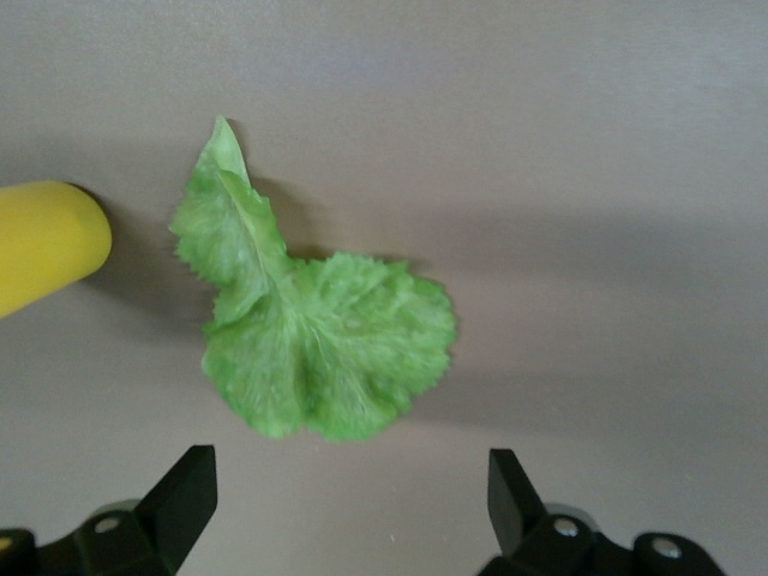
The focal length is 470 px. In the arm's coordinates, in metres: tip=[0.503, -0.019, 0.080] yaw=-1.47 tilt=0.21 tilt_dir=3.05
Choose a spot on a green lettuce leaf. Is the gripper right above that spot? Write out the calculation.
Green lettuce leaf: at (318, 343)
Where the gripper would land: (370, 362)
Offset right in the image ≈ -0.025 m
Offset up in the image ≈ 0.011 m
Image right, in the arm's axes = (cos(yaw), sin(yaw)) = (cos(-1.47), sin(-1.47)) = (0.101, -0.995)
Image up, in the arm's axes = (-sin(yaw), cos(yaw)) = (0.995, 0.101)
Move = offset right × image right + offset up × image up = -0.025 × (0.101, -0.995) + 0.011 × (0.995, 0.101) = (0.008, 0.026) m
Target = tip + move = (0.503, -0.019) + (0.008, 0.026) = (0.511, 0.007) m
Length of the move = √(0.008² + 0.026²) = 0.027 m
Lined up (within 0.02 m)? 0.027 ≥ 0.02, so no
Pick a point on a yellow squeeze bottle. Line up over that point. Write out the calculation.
Yellow squeeze bottle: at (42, 239)
Where the gripper would land: (370, 362)
Offset right in the image ≈ -0.125 m
Offset up in the image ≈ 0.071 m
Image right, in the arm's axes = (cos(yaw), sin(yaw)) = (cos(-1.47), sin(-1.47)) = (0.101, -0.995)
Image up, in the arm's axes = (-sin(yaw), cos(yaw)) = (0.995, 0.101)
Move = offset right × image right + offset up × image up = -0.125 × (0.101, -0.995) + 0.071 × (0.995, 0.101) = (0.058, 0.132) m
Target = tip + move = (0.503, -0.019) + (0.058, 0.132) = (0.561, 0.113) m
Length of the move = √(0.058² + 0.132²) = 0.144 m
Lined up before moving (within 0.02 m)? 0.144 ≥ 0.02, so no
